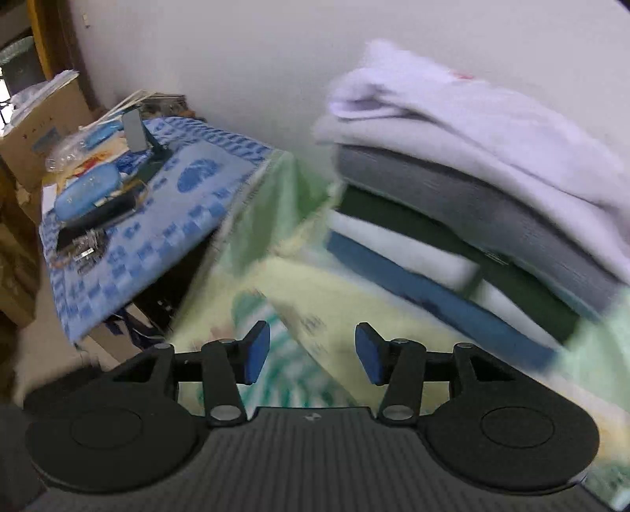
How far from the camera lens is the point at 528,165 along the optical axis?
118 millimetres

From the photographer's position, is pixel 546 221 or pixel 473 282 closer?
pixel 546 221

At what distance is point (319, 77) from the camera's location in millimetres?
391

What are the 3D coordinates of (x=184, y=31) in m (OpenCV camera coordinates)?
(-0.292, -0.507, 0.472)

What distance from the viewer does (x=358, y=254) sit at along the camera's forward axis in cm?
25.4

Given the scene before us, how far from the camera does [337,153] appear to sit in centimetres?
19.5

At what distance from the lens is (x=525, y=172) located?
118 millimetres

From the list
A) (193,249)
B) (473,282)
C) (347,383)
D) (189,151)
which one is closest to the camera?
(473,282)

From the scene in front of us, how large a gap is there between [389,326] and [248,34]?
513 millimetres

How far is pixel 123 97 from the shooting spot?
864 mm

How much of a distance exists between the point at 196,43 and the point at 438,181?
24.64 inches

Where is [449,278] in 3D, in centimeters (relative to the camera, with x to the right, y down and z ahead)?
(9.6, 1.7, 18.9)

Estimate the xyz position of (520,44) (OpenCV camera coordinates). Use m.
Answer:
(0.228, -0.229, 0.193)

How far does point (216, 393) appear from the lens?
0.202ft

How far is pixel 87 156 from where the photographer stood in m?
0.503

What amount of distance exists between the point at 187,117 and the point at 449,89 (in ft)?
2.186

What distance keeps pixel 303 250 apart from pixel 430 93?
7.67 inches

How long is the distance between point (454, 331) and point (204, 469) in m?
0.239

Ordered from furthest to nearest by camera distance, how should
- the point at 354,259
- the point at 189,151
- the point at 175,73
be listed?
the point at 175,73 → the point at 189,151 → the point at 354,259

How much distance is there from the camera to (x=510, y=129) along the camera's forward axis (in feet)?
0.422

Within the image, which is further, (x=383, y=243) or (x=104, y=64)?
(x=104, y=64)

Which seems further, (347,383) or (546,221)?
(347,383)

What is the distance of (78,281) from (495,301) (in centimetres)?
46.6
